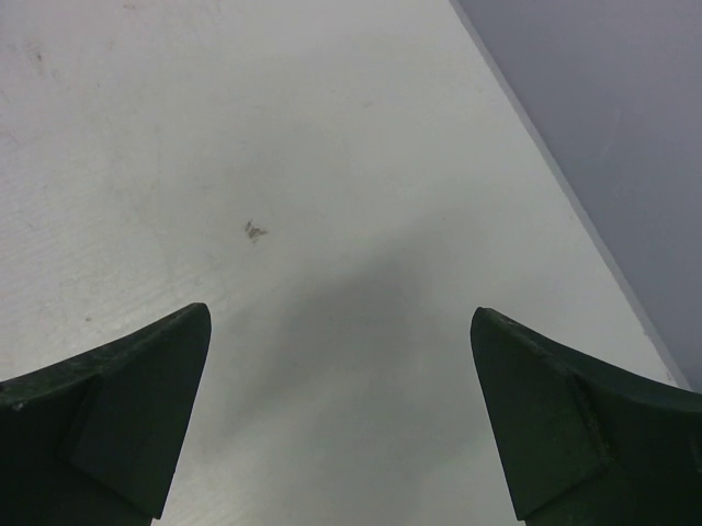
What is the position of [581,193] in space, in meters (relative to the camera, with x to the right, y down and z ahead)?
(0.172, -0.050, 0.316)

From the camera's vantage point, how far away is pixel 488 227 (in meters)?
0.263

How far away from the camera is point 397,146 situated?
0.257m

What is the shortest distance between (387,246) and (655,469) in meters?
0.190

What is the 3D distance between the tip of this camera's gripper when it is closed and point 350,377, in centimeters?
9.2

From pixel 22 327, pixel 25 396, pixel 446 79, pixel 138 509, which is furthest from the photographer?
pixel 446 79

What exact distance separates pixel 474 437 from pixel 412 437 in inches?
1.44

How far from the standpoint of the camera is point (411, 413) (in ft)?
0.771

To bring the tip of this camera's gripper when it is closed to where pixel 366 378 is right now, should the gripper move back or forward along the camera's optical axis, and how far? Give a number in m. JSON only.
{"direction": "forward", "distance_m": 0.083}

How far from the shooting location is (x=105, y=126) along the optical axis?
8.72 inches

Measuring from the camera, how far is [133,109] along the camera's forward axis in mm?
226

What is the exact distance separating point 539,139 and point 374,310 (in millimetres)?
166

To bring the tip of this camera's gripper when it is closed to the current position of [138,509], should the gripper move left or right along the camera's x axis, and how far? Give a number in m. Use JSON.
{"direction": "left", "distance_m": 0.045}

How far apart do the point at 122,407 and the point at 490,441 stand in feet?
0.694

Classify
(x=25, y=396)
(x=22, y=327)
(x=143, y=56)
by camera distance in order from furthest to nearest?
(x=143, y=56) > (x=22, y=327) > (x=25, y=396)

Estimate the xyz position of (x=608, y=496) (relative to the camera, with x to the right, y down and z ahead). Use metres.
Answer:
(0.045, 0.041, 0.074)

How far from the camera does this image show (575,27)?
0.258 meters

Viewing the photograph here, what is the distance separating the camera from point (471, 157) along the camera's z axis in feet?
0.877

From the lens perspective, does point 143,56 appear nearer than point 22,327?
No

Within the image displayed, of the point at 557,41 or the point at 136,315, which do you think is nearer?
the point at 136,315

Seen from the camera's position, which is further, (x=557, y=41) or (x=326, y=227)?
(x=557, y=41)

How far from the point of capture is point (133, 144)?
0.223 m

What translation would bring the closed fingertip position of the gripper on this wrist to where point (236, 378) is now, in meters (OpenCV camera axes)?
(-0.054, 0.041, 0.068)

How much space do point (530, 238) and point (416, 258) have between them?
3.06 inches

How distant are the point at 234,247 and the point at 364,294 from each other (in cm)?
7.5

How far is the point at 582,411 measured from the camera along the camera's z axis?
81 mm

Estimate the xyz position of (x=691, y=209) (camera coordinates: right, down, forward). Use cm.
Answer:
(20.6, -3.1, 25.6)
